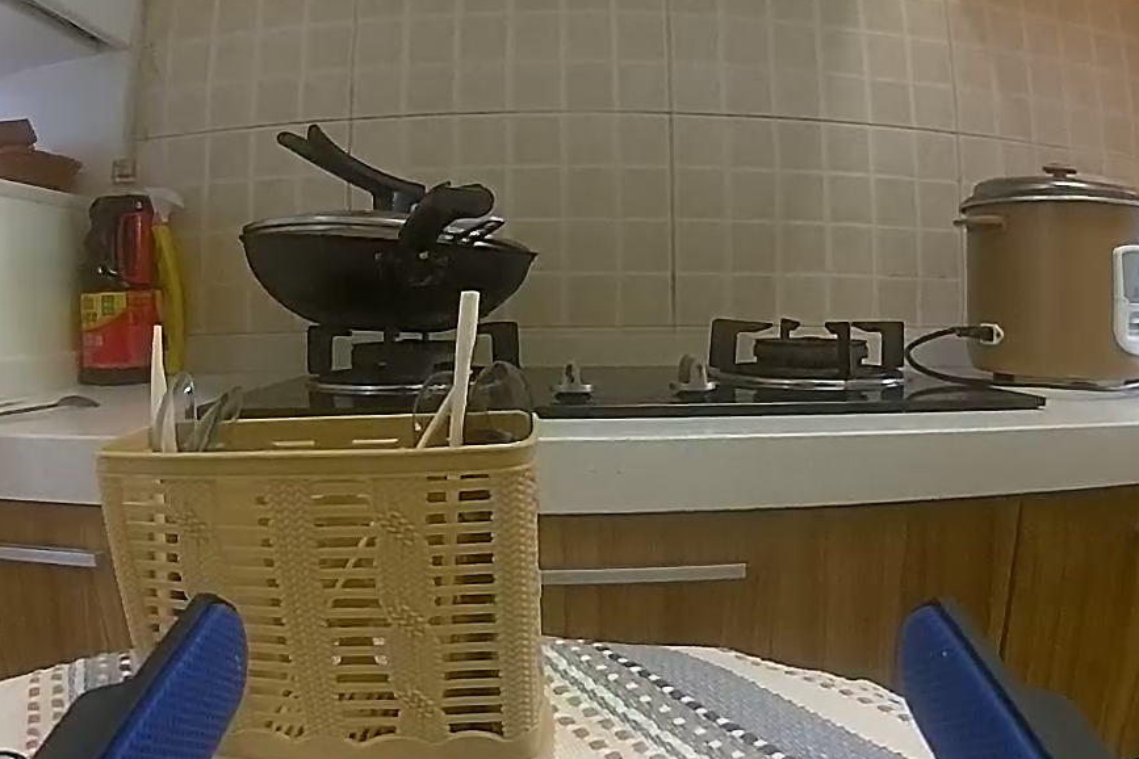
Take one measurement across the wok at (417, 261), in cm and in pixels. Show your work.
Actual size ≈ 22.8 cm
Edge pixels: (291, 216), (512, 295)
Apparent size = √((512 - 291)² + (295 - 216)²) = 235 px
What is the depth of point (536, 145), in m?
1.079
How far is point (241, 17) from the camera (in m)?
1.042
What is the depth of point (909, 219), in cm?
110.6
